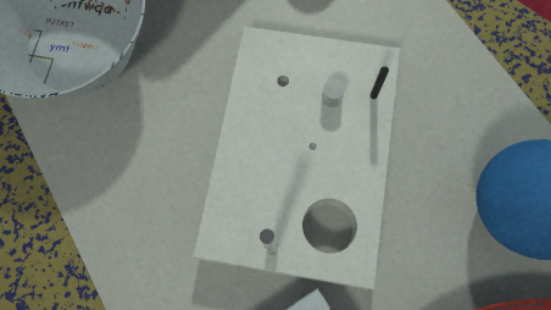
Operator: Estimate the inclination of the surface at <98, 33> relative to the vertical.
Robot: ~90 deg.
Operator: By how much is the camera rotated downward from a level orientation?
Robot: ~74 deg.
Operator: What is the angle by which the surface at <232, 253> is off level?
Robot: ~0 deg.
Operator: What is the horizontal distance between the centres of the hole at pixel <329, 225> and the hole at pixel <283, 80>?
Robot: ~96 mm.
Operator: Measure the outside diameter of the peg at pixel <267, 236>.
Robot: ~7 mm.
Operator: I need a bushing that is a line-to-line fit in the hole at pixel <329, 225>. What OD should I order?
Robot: ~32 mm.
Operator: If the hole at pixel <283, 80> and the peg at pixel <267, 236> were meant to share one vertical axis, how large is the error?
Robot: ~106 mm.
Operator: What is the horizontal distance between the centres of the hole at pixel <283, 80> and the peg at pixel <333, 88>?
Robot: ~33 mm.
